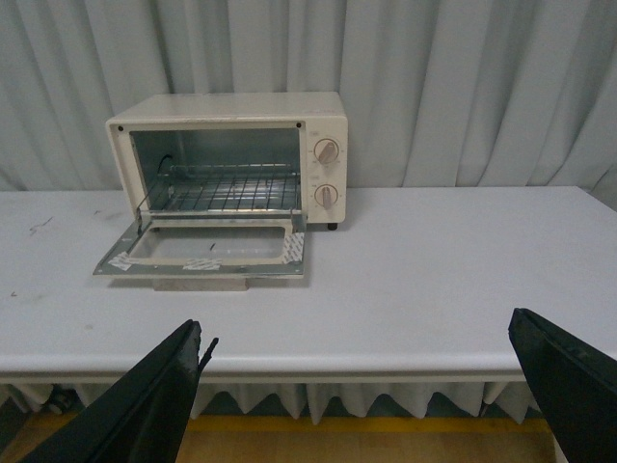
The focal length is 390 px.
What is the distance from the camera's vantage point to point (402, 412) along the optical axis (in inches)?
40.51

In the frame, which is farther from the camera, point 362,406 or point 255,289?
point 362,406

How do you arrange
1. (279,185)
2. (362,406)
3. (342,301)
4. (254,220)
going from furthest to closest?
1. (362,406)
2. (279,185)
3. (254,220)
4. (342,301)

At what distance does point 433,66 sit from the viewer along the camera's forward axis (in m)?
0.674

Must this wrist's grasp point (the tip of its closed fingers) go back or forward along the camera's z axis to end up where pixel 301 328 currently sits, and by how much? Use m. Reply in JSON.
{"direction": "forward", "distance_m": 0.371}

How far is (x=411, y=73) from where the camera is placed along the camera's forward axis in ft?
2.259

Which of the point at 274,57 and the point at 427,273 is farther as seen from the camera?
the point at 274,57

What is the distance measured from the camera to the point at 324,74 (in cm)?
68.7

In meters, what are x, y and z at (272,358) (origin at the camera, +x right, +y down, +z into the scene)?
(-0.041, 0.137, 0.430)

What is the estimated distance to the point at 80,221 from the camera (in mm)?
730

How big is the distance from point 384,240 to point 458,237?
0.132m

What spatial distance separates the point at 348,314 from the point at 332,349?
6.4 centimetres

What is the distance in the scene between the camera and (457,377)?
42.2cm

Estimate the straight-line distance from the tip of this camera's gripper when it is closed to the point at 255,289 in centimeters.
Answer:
44.9

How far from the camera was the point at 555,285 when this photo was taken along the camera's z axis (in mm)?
534

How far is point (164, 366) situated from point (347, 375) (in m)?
0.371

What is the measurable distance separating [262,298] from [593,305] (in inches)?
17.29

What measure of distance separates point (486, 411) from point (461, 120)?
2.563 ft

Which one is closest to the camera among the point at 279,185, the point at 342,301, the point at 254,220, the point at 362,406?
the point at 342,301

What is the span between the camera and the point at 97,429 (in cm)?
6.5

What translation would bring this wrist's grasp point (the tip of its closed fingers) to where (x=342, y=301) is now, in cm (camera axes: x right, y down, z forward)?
(3.7, 6.5, 41.4)

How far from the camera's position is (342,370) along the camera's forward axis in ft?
1.369

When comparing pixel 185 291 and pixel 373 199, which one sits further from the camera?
pixel 373 199

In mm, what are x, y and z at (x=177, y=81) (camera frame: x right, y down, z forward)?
(-244, -287, 709)

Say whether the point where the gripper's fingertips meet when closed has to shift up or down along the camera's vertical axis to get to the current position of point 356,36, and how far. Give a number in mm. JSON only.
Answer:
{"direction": "up", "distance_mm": 364}

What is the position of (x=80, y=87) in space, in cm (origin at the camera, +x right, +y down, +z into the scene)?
(-42.0, -27.3, 69.8)

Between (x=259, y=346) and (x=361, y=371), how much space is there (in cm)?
11.9
